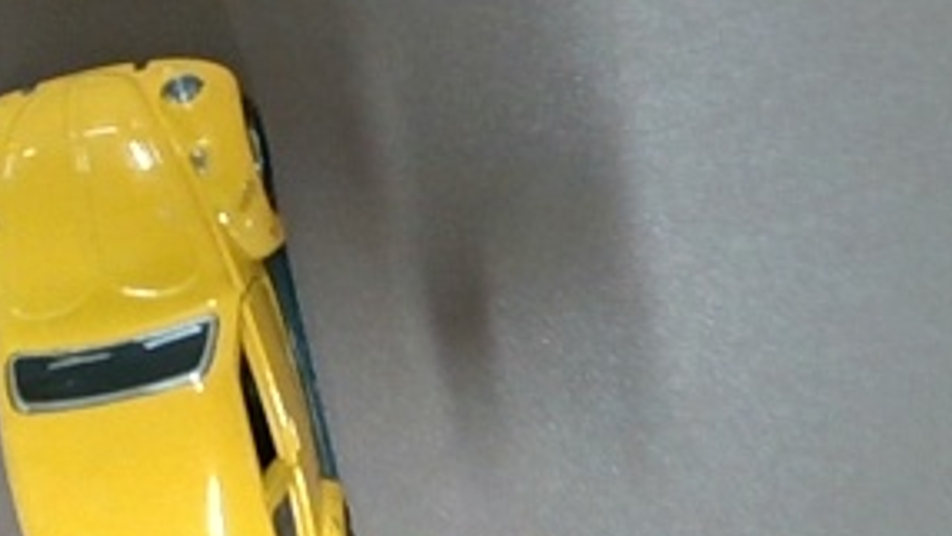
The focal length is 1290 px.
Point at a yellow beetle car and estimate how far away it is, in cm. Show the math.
Position in the image: (108, 191)
Opposite edges: (1, 438), (309, 369)
Size in pixels = sqrt((309 - 1)^2 + (438 - 369)^2) = 316 px
True size ≈ 4.3 cm
Depth = focal length * true size / size in pixels = 1290 * 4.3 / 316 = 17.6 cm
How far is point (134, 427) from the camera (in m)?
0.161
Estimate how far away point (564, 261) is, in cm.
19.6
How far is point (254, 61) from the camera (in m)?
0.192
